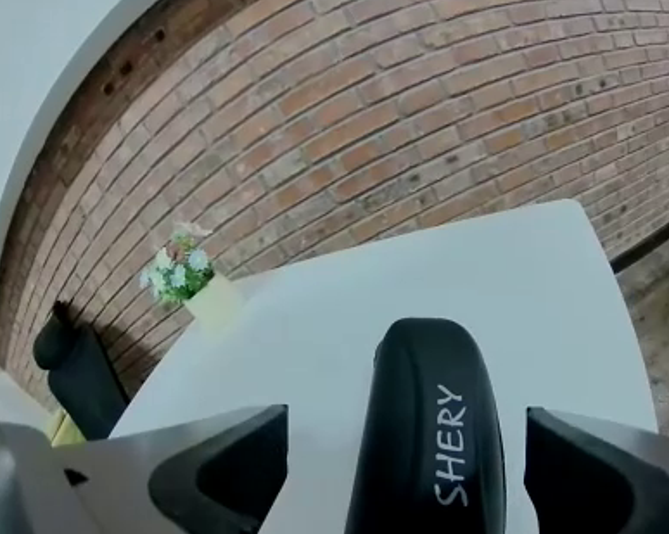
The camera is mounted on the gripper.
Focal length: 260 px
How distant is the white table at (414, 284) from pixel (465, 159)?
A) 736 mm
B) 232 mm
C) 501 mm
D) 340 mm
C) 501 mm
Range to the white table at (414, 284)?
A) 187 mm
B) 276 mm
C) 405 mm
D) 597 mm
B) 276 mm
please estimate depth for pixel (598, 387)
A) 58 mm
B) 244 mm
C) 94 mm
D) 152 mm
C) 94 mm
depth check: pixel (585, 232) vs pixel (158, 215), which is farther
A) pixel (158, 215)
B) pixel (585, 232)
A) pixel (158, 215)
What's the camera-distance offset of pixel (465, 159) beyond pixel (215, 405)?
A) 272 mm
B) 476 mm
A) 272 mm
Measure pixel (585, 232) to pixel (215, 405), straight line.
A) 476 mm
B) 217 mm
A) 476 mm
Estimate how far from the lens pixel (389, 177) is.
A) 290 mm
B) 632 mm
B) 632 mm
